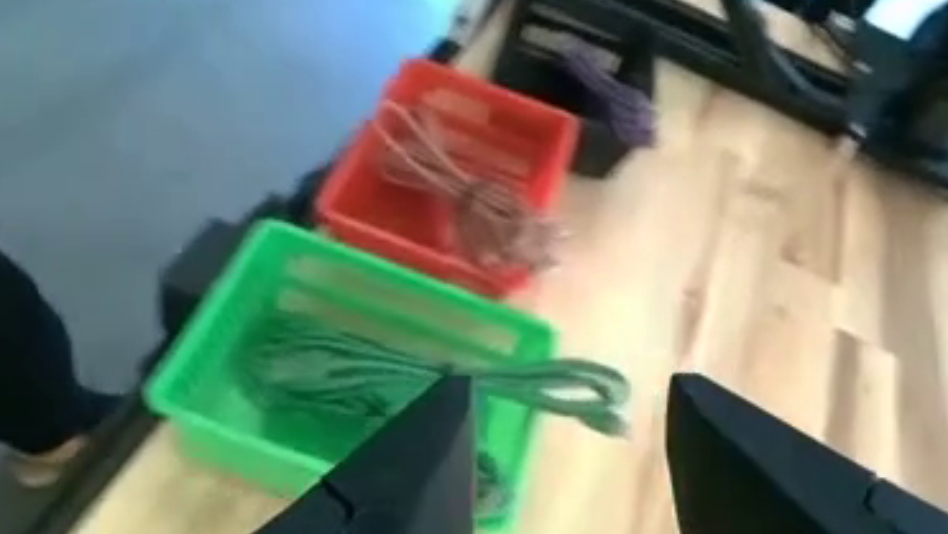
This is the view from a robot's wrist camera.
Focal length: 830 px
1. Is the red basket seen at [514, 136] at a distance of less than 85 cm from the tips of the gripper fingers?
yep
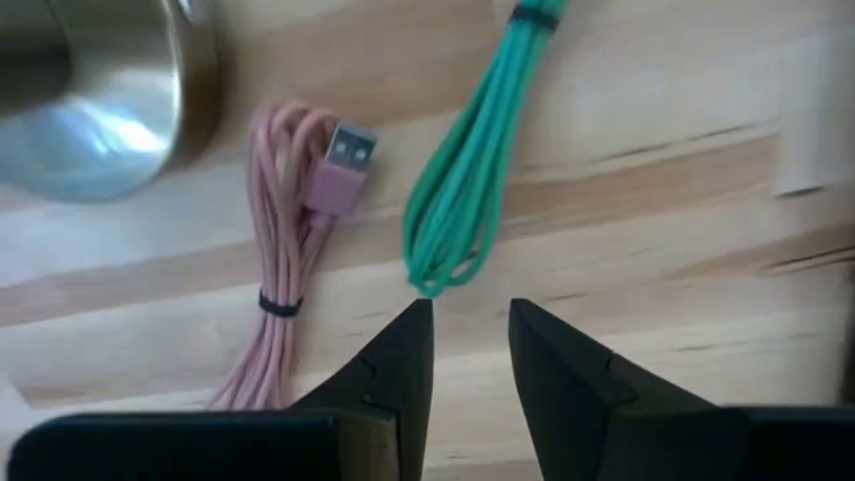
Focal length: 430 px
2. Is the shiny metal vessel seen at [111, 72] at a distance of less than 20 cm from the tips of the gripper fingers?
yep
